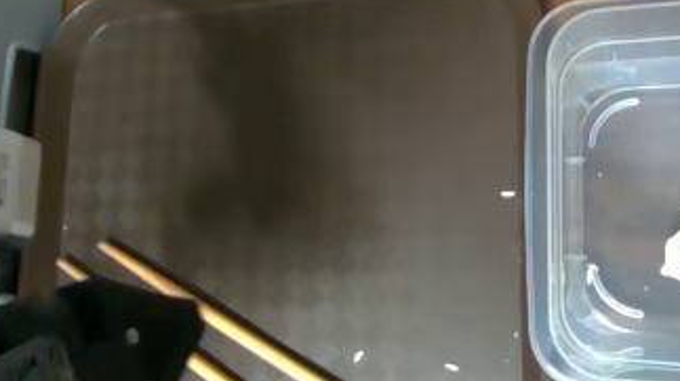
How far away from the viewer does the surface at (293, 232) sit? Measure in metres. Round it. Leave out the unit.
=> 0.37
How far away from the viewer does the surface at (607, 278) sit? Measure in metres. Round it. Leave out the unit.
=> 0.31
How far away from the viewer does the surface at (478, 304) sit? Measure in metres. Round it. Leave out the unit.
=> 0.33
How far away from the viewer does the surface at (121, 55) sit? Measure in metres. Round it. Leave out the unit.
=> 0.42
